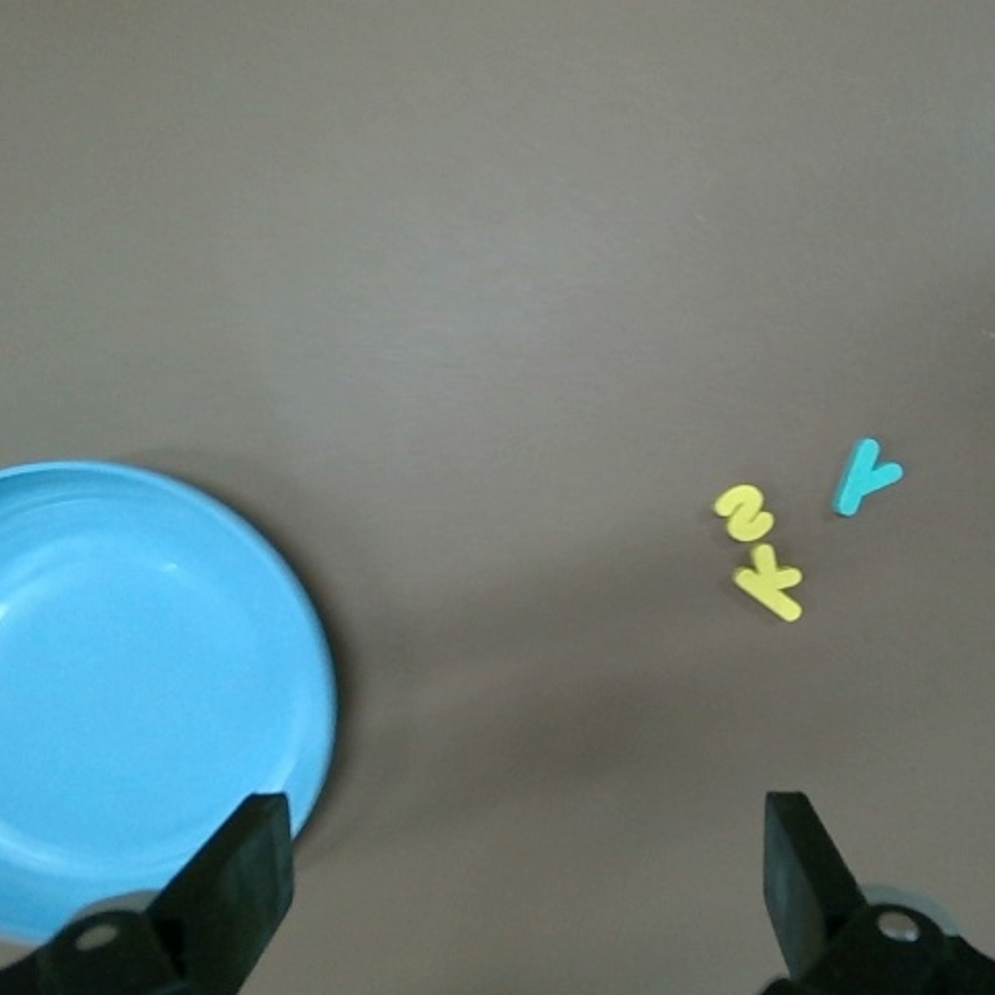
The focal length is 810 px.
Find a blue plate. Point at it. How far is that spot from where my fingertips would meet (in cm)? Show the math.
Where the fingertips would meet: pixel (530, 810), depth ~ 16.4 cm
Blue plate: pixel (121, 658), depth ~ 33.8 cm
Ahead = object depth - fingertip depth = 33.8 - 16.4 = 17.4 cm
Right of the fingertips ~ -18.4 cm
Down from the fingertips ~ 0.2 cm
Straight-line distance = sqrt(ahead**2 + right**2 + down**2) = sqrt(17.4**2 + (-18.4)**2 + 0.2**2) = 25.3 cm
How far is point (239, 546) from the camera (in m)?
0.33
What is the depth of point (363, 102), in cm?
33.3
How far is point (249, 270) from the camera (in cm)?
33.5
